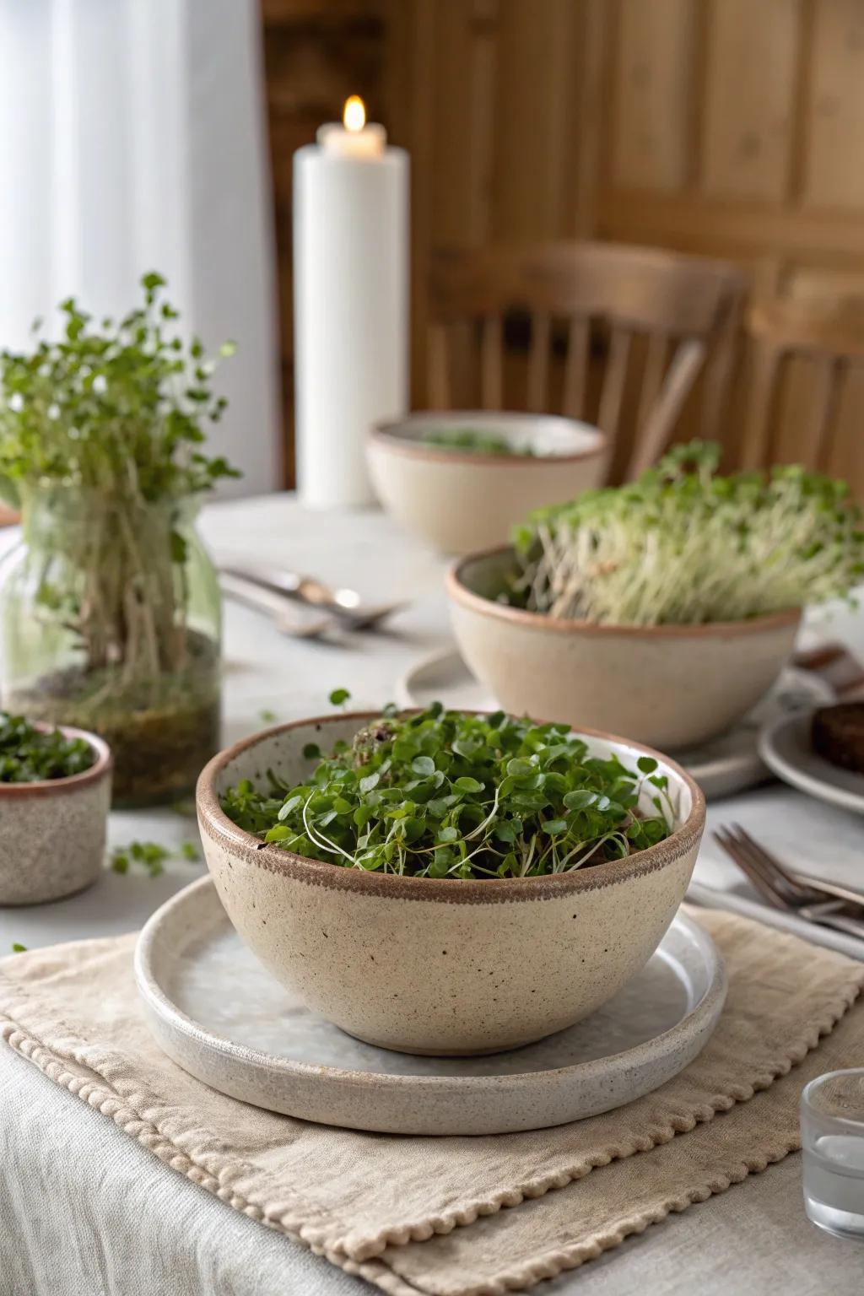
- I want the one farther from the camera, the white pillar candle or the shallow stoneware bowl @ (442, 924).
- The white pillar candle
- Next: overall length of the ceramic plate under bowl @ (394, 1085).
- 0.175 m
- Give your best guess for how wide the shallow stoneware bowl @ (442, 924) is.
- 0.137 m
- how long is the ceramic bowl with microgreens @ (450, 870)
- 0.152 m
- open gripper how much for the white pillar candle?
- 0.077 m
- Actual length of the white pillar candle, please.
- 0.276 m
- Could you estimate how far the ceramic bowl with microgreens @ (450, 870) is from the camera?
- 0.729 m
